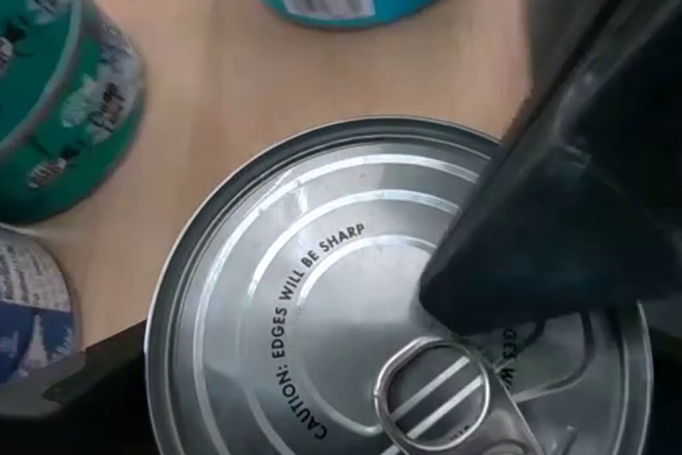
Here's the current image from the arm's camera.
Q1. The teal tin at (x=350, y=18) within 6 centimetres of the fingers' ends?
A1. no

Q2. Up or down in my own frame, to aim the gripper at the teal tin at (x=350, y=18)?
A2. up

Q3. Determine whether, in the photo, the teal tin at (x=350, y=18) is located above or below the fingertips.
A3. above

